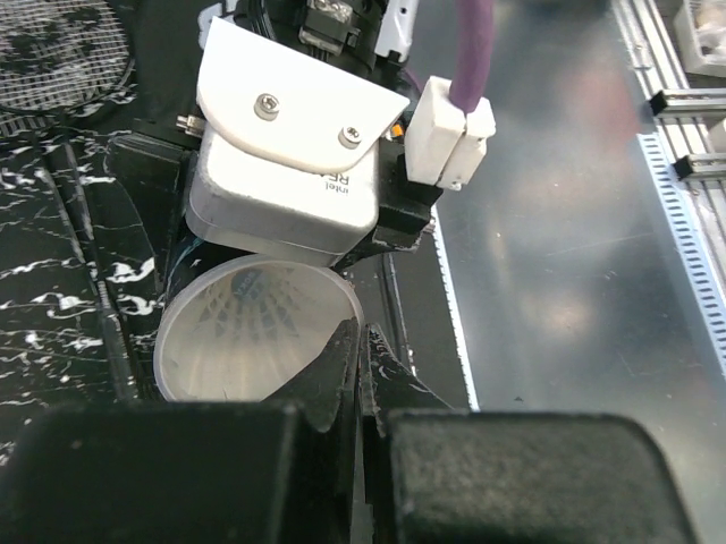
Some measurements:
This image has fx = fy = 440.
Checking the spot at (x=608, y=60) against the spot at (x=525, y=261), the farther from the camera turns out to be the spot at (x=608, y=60).
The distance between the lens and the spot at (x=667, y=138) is 657 mm.
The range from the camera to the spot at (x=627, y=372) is 539 mm.
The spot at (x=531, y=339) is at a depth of 533 mm.
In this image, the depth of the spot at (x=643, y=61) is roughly 697 mm.
